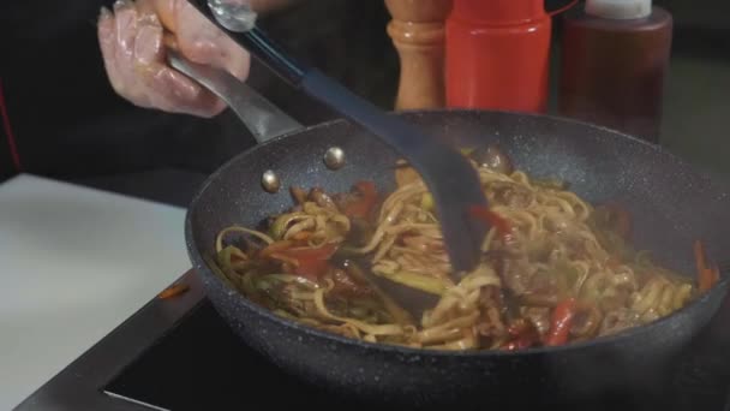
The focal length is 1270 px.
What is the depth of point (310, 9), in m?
0.864
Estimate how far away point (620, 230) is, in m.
0.670
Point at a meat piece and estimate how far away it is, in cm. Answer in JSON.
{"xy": [490, 314], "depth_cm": 58.9}
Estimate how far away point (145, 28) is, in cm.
75.1
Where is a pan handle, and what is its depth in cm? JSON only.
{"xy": [238, 99], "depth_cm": 70.4}
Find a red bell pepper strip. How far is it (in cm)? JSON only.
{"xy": [310, 260], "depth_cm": 64.8}
